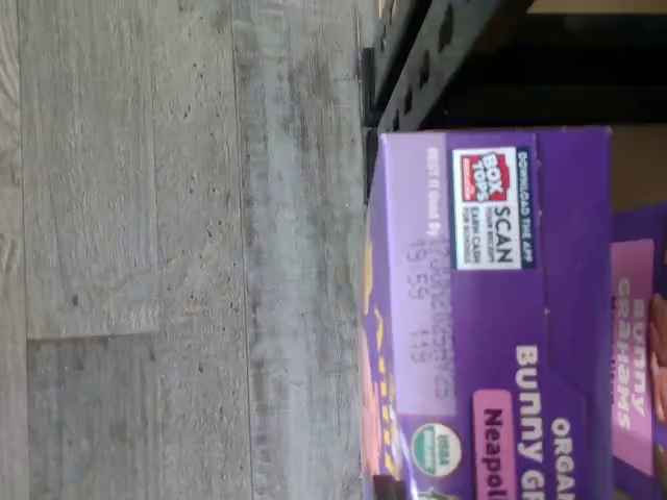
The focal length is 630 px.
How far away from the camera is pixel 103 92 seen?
42.4cm

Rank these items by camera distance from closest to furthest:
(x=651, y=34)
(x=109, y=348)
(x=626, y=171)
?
1. (x=651, y=34)
2. (x=626, y=171)
3. (x=109, y=348)

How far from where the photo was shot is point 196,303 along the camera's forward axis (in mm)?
420

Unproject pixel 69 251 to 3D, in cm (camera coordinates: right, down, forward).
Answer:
(-18.0, -0.7, 41.7)

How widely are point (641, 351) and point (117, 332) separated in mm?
311

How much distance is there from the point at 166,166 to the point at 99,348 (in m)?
0.128

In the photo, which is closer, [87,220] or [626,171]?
[626,171]

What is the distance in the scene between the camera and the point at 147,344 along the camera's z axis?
1.365ft

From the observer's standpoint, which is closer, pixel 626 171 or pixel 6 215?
pixel 626 171

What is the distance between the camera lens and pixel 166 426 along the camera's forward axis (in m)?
0.414

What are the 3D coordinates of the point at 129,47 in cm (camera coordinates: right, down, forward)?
(-14.3, -14.4, 42.7)

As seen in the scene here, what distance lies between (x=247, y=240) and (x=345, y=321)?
8.7 centimetres

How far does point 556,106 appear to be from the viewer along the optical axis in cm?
31.8

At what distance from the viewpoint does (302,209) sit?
430 mm

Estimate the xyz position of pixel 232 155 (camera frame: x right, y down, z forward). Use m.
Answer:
(-0.075, -0.072, 0.428)

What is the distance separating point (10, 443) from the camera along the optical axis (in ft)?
1.335

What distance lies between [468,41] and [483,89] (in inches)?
5.65

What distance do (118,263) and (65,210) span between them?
0.049m

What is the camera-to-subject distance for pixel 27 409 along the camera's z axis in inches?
16.09

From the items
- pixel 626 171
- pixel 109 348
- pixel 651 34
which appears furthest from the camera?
pixel 109 348

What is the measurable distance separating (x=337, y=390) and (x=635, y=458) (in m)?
0.192

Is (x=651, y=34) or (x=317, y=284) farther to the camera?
(x=317, y=284)

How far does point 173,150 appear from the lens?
425mm
